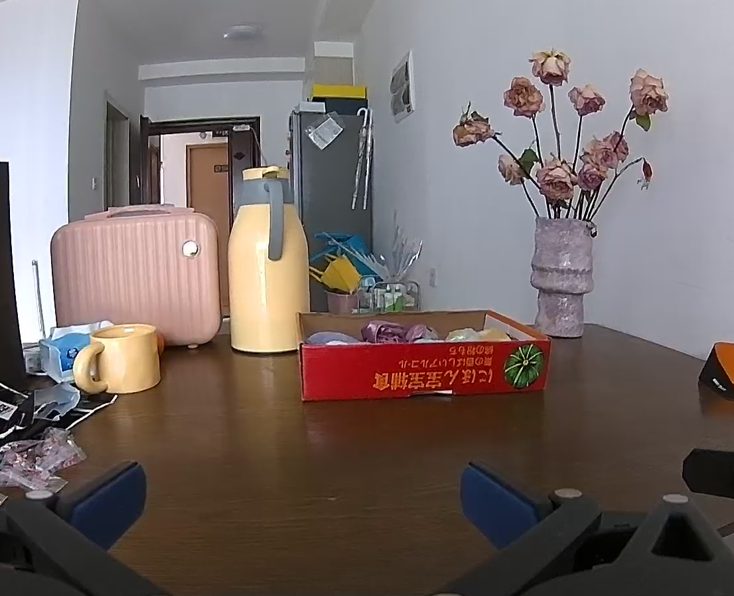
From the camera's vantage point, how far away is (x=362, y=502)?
36.4cm

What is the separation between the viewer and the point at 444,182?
86.17 inches

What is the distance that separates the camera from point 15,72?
7.699 ft

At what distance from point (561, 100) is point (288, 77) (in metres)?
3.97

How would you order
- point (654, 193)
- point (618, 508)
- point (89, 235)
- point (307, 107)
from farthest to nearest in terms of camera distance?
1. point (307, 107)
2. point (654, 193)
3. point (89, 235)
4. point (618, 508)

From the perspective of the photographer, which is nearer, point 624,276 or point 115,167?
point 624,276

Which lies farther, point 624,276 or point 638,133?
point 624,276

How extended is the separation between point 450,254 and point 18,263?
253.8cm

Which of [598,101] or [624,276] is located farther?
[624,276]

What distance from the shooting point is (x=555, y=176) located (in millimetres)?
794

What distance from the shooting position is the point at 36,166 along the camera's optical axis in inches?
97.82

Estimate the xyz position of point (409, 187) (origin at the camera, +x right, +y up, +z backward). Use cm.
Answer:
(24.0, 60.2, -266.4)

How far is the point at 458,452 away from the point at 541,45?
1321 mm

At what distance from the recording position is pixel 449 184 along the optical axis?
83.68 inches

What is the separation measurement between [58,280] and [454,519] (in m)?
0.74

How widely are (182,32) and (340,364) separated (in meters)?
4.06

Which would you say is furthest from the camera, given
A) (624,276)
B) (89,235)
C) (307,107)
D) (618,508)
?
(307,107)

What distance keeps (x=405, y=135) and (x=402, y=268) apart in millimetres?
755

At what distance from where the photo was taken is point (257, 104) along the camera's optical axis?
15.461ft

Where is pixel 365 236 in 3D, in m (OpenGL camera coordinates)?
(-0.008, 0.437, -3.524)

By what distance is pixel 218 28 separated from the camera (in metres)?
3.56

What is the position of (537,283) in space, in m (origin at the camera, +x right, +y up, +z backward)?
(0.355, 0.034, -0.994)

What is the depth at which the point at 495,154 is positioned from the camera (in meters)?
1.70
